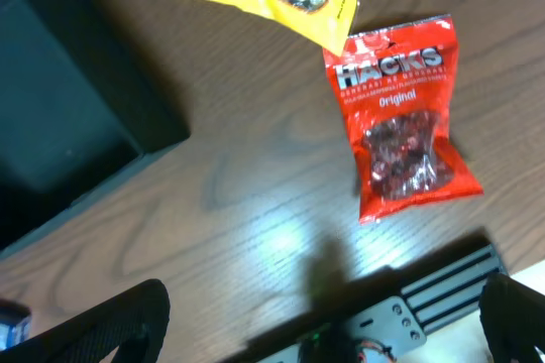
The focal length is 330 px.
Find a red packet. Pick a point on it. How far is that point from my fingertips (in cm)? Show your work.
Where the fingertips would meet: at (319, 300), depth ≈ 9.5 cm
Red packet: at (391, 75), depth ≈ 26.9 cm
Forward = object depth − fingertip depth = 26.9 − 9.5 = 17.4 cm
Right of the fingertips ≈ 5.9 cm
Down from the fingertips ≈ -12.1 cm
Straight-line distance = √(forward² + right² + down²) = √(17.4² + 5.9² + (-12.1)²) = 22.0 cm
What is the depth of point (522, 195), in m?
0.32
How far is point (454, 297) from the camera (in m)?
0.33
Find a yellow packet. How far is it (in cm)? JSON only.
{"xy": [317, 18], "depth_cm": 25.6}
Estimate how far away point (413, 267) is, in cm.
34.7
